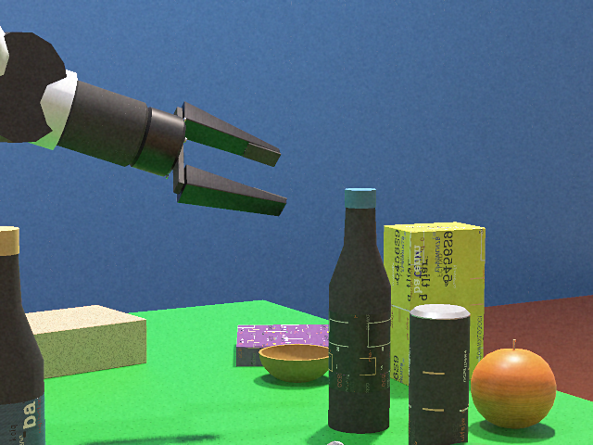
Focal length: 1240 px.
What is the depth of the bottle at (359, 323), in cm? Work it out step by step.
Physical span ≈ 23.3 cm
Opposite edges: (359, 188), (359, 433)
Span in pixels = 433 − 188 = 245 px
Distance from the camera = focal length × physical span / span in pixels = 1240 × 23.3 / 245 = 117.9 cm
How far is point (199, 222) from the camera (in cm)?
493.3
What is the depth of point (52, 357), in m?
1.400
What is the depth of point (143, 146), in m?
1.140
